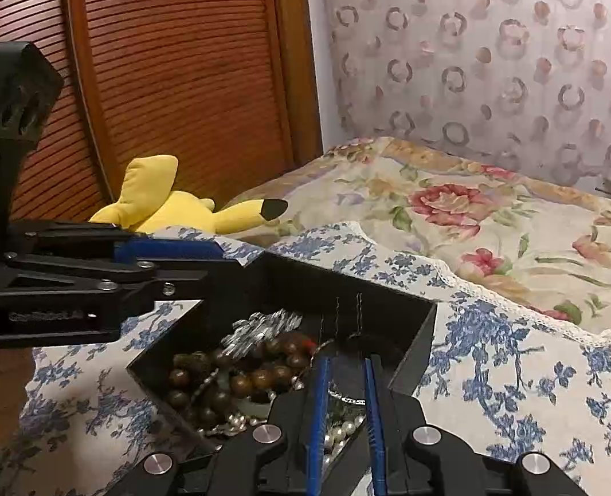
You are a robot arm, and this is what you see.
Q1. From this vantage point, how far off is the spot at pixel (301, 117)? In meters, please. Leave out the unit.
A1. 1.544

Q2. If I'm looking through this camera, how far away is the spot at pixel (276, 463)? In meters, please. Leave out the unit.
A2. 0.070

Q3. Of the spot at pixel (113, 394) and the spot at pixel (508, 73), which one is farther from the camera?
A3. spot at pixel (508, 73)

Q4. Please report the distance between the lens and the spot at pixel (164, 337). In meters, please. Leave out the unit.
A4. 0.192

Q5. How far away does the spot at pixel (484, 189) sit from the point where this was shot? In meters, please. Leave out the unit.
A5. 1.031

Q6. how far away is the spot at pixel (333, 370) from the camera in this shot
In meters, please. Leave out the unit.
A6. 0.222

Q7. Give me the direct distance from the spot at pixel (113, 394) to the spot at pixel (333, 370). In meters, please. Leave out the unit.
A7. 0.173

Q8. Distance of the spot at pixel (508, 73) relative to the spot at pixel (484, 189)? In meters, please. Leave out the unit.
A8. 0.963

